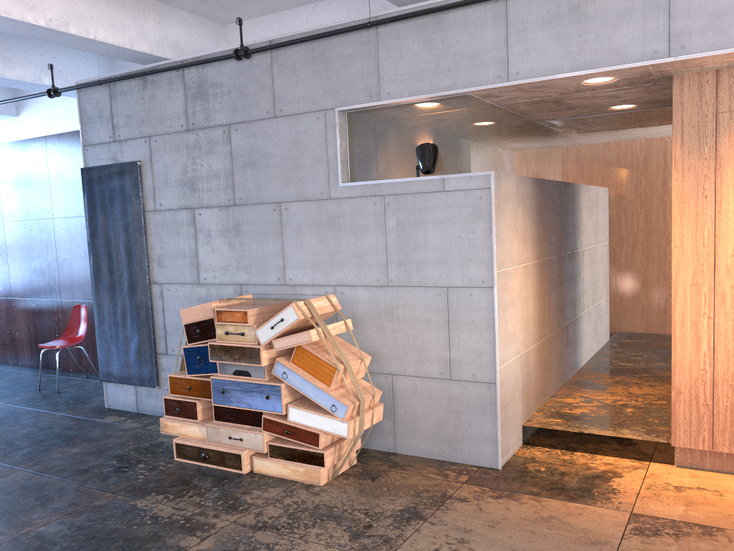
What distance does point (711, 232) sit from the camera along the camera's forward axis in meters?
4.23

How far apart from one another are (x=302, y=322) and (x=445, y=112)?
6.04 ft

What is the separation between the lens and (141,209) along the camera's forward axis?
6095 millimetres

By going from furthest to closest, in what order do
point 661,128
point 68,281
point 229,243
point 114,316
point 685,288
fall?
1. point 68,281
2. point 661,128
3. point 114,316
4. point 229,243
5. point 685,288

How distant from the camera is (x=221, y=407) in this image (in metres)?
4.95

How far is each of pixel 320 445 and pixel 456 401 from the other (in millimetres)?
1055

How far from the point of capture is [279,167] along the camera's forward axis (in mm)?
5284

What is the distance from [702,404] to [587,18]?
2.69m

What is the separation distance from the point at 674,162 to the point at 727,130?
0.37 metres

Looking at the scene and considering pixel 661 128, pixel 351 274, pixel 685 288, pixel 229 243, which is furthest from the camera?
pixel 661 128

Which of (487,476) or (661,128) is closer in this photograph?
(487,476)

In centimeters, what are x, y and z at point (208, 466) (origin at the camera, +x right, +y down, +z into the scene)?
(-144, 137, 493)

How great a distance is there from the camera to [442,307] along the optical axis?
4.70 m

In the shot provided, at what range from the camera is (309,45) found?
5008 millimetres

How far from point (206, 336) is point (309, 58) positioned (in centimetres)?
233

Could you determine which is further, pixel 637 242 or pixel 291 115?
pixel 637 242

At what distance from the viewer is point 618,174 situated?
341 inches

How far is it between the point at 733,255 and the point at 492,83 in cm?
196

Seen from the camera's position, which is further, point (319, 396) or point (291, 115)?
point (291, 115)

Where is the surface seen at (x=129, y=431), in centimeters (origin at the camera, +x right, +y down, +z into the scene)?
(-246, 132, 589)

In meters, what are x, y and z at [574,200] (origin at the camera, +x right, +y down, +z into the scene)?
(1.86, -0.92, 6.54)

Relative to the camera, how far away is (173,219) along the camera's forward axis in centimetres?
594

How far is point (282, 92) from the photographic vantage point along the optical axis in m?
5.18
